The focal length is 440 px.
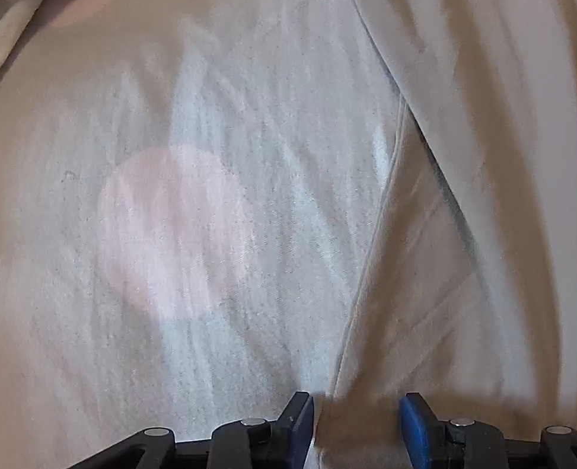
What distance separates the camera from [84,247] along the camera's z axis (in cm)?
17.5

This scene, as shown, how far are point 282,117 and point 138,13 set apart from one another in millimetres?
114

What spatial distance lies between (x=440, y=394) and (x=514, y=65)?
0.17m

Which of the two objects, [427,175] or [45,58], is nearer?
[427,175]

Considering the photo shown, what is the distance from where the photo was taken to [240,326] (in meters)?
0.16

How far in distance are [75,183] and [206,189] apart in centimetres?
6.4

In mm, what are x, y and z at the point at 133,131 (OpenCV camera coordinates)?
(-71, -48, 190)

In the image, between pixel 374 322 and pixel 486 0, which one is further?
pixel 486 0

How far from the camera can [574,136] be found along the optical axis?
18.0 centimetres

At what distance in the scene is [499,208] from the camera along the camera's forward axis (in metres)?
0.17

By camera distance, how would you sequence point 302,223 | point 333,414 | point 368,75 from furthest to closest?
1. point 368,75
2. point 302,223
3. point 333,414

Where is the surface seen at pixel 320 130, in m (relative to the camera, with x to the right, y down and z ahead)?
(0.013, -0.045, 0.185)

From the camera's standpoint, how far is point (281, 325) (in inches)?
6.36

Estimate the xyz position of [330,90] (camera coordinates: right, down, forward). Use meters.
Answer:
(0.017, -0.065, 0.192)

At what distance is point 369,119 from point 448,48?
6.0 centimetres

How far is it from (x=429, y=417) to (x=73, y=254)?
152mm

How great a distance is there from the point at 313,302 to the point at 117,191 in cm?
9.6

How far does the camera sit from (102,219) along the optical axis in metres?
0.18

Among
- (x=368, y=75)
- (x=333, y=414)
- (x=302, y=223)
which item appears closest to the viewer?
(x=333, y=414)

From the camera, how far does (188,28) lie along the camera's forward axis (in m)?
0.21

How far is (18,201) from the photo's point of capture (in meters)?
0.18

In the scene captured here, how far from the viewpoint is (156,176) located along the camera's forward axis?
0.18 metres

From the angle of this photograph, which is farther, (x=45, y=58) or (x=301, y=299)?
(x=45, y=58)
